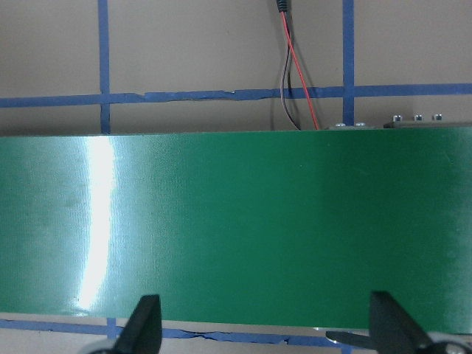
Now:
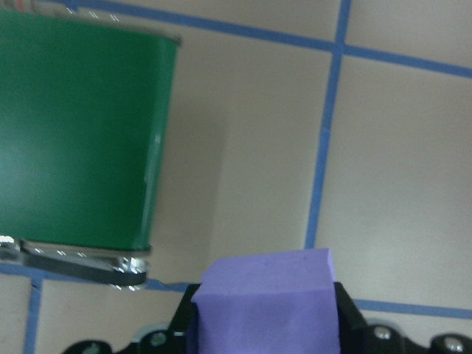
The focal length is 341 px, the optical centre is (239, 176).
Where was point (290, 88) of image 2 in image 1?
out of view
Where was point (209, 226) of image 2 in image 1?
out of view
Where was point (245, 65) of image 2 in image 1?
out of view
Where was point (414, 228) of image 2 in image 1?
out of view
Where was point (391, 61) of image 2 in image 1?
out of view
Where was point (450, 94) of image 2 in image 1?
out of view
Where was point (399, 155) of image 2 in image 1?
out of view
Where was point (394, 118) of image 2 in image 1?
out of view
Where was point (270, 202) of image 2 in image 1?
out of view
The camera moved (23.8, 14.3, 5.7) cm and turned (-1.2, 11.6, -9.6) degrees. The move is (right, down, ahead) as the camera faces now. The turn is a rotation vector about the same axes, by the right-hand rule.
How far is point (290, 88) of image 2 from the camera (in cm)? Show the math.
Match in image 1: out of view, so can't triangulate
Depth by eye ≈ 31.6 cm
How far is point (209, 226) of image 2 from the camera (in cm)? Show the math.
Match in image 1: out of view, so can't triangulate
Depth by eye ≈ 31.2 cm
